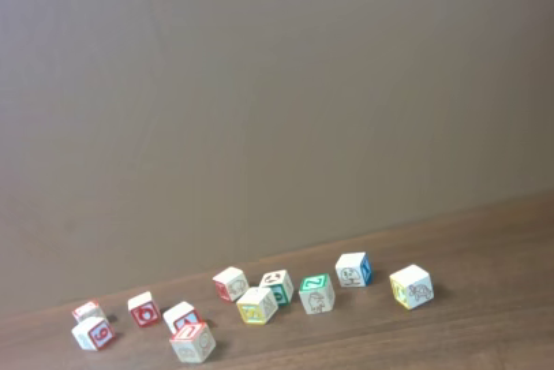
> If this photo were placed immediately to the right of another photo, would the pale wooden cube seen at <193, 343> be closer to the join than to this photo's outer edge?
yes
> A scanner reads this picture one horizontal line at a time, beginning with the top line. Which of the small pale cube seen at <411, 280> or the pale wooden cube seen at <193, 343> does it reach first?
the small pale cube
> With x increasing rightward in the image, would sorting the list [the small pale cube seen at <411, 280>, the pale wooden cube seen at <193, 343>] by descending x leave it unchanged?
yes
